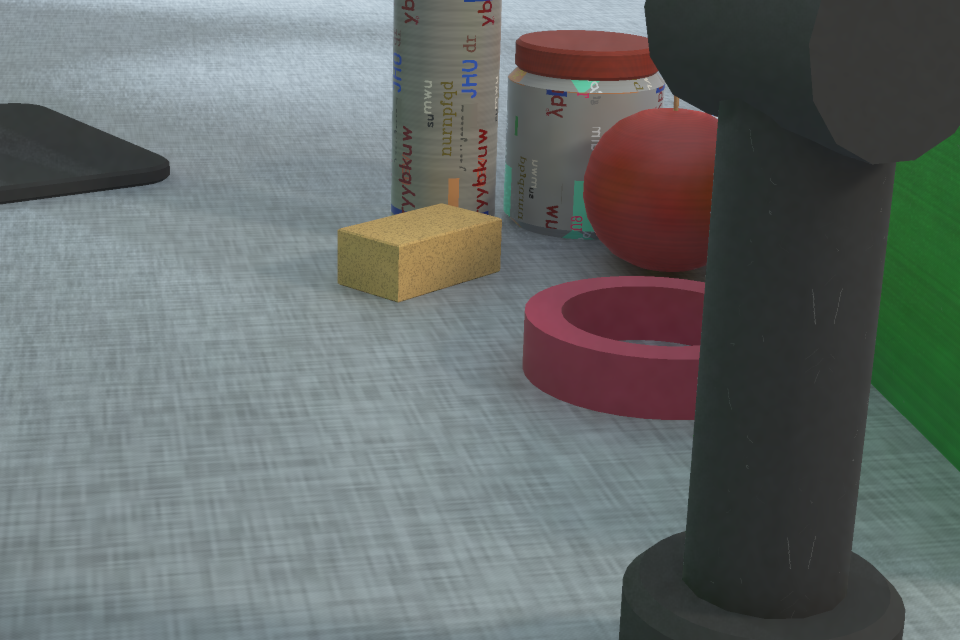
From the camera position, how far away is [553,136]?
81.6 centimetres

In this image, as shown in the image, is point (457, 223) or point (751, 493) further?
point (457, 223)

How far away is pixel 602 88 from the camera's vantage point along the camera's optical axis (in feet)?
2.65

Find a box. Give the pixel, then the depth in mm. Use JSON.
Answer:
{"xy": [418, 251], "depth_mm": 726}

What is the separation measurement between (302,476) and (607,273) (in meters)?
0.28

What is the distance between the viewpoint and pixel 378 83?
1244mm

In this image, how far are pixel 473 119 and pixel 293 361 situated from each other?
0.635 ft

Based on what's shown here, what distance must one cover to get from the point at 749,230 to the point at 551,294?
0.995 feet

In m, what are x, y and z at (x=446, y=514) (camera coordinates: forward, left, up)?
(0.517, 0.011, -0.062)

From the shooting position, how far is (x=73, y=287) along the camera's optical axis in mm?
731

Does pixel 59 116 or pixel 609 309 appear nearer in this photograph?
pixel 609 309

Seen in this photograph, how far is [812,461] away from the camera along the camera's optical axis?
37.4 centimetres

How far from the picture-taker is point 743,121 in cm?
35.7

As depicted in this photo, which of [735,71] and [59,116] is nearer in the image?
[735,71]

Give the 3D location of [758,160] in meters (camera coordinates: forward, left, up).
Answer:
(0.356, -0.062, 0.035)

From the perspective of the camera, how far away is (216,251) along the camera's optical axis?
79.3 centimetres

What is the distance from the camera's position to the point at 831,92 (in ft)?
1.09

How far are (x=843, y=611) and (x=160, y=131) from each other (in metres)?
0.75
